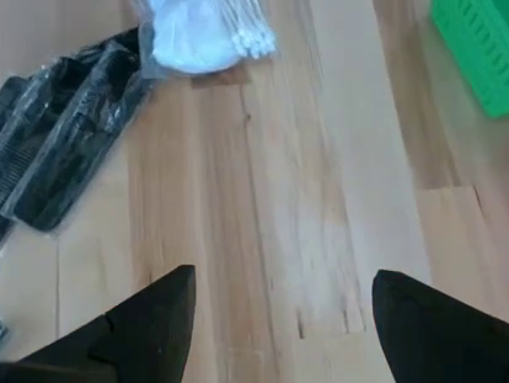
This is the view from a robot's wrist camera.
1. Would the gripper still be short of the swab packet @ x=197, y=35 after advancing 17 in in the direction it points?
nope
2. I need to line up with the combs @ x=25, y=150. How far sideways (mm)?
147 mm left
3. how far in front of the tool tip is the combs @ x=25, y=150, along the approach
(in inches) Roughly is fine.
6 in
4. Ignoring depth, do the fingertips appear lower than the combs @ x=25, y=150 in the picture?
yep
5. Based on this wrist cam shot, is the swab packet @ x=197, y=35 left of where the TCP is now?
yep
